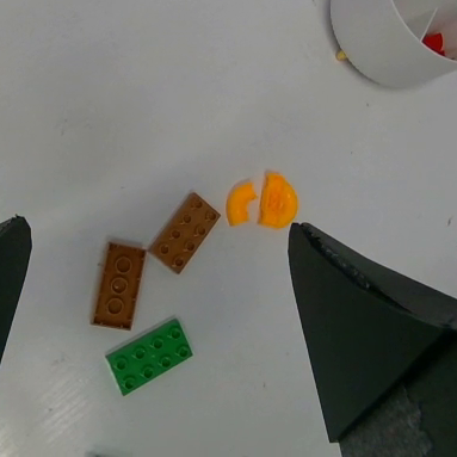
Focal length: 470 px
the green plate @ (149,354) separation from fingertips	252 millimetres
